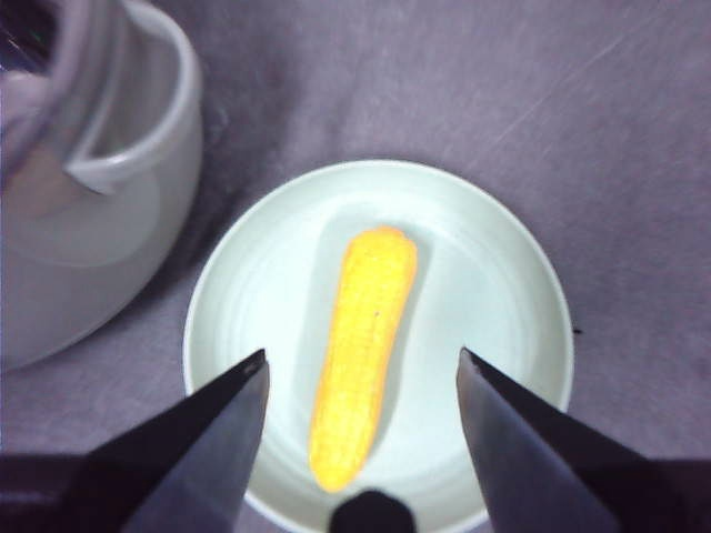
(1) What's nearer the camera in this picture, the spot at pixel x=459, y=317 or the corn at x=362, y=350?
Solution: The corn at x=362, y=350
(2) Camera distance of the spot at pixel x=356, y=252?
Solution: 25.5 centimetres
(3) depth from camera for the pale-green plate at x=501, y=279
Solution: 27.9 centimetres
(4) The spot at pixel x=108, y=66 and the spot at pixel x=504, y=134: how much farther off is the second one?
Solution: 12.6 centimetres
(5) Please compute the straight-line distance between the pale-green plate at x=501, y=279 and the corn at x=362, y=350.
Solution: 9.2 centimetres
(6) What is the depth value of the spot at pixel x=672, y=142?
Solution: 30.5 centimetres
